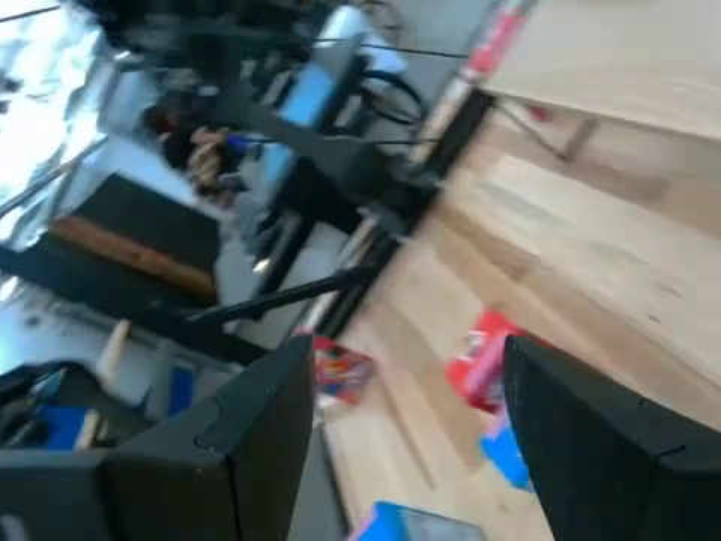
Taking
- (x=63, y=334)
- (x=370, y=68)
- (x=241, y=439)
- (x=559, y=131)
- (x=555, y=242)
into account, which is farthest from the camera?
(x=63, y=334)

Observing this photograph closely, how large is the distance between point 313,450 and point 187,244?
360.2 centimetres

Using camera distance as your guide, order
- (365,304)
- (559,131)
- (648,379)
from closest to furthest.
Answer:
(648,379), (559,131), (365,304)

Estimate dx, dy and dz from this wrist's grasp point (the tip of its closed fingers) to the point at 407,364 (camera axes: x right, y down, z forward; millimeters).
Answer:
(53, 109, 552)

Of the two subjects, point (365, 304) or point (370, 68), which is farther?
point (370, 68)

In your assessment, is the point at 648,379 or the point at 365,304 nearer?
the point at 648,379

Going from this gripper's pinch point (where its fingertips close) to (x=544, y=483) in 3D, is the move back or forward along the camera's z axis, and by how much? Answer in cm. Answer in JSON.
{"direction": "back", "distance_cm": 2.4}

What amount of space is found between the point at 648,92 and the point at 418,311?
43.2 cm

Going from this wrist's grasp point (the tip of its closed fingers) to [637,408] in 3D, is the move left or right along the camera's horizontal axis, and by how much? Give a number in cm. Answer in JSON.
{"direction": "right", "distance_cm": 2.8}

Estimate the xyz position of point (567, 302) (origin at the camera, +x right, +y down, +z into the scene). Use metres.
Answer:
(0.208, 0.033, 0.484)

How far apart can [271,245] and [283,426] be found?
1.410m

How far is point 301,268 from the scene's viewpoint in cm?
133.1

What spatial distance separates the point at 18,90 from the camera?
422.6 centimetres

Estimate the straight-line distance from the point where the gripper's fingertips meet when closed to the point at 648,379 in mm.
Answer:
361

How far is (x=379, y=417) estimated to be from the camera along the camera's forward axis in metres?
0.661

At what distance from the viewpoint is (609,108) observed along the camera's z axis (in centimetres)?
33.6

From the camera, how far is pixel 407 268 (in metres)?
0.766

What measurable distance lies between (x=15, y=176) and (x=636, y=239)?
16.888 ft

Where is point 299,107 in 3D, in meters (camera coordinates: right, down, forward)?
(-0.178, -0.478, 1.425)

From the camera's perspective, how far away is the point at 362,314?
822 millimetres

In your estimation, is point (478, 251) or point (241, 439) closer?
point (241, 439)

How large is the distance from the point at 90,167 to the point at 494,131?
4795 millimetres

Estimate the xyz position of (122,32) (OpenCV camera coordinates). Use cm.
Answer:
(-24.5, -24.5, 49.8)

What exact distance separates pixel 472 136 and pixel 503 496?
0.537 m

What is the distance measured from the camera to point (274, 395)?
0.245ft

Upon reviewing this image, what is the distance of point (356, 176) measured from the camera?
0.774 metres

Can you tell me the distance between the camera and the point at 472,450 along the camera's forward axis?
19.87 inches
